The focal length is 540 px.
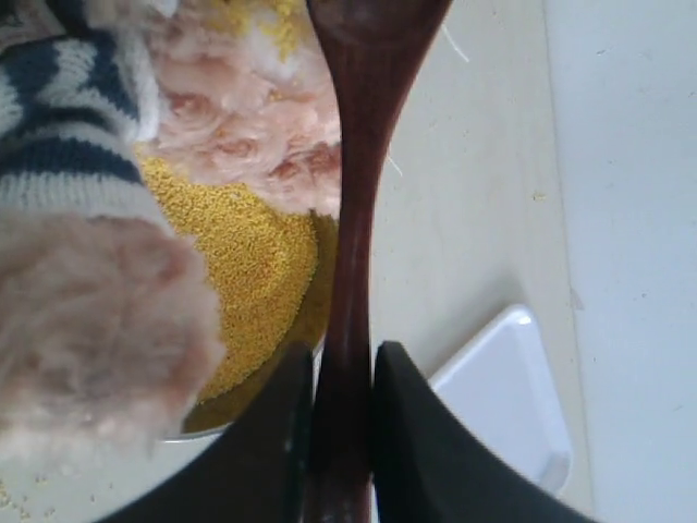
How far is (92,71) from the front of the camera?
0.122 m

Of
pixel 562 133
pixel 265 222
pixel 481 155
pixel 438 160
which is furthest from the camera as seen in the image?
pixel 562 133

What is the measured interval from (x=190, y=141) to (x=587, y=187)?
416 millimetres

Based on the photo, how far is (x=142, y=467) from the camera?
0.276 metres

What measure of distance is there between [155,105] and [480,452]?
0.118 m

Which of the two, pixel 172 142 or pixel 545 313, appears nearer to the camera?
pixel 172 142

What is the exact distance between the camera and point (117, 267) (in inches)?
3.92

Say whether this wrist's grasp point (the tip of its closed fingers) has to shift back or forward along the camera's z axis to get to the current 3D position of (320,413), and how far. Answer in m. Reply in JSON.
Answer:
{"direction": "back", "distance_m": 0.020}

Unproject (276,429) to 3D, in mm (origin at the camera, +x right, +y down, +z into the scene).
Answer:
(-11, 29, 81)

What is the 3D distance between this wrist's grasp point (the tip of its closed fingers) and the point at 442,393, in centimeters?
31.2

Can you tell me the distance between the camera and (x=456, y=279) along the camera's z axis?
41.8cm

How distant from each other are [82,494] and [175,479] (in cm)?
23.7

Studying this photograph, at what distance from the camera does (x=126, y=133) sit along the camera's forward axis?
0.142 m

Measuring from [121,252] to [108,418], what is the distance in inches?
1.18

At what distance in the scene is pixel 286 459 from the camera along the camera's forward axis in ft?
0.241

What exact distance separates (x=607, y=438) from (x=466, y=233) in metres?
0.277

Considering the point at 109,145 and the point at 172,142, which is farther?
the point at 172,142

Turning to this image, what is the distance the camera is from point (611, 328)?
49.7 cm

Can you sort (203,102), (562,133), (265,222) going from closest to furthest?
(203,102) → (265,222) → (562,133)

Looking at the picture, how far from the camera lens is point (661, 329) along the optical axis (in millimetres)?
461

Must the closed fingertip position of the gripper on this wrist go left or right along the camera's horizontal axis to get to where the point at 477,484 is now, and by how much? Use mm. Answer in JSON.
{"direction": "right", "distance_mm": 17}

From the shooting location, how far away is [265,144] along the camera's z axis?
16.3 cm

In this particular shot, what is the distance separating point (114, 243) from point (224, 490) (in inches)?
2.25

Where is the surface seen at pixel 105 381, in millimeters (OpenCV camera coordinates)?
(-41, 24, 92)

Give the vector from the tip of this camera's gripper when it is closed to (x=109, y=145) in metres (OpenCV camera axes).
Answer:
(-0.055, -0.054, 0.006)

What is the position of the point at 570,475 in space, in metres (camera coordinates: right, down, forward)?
(0.209, 0.221, 0.506)
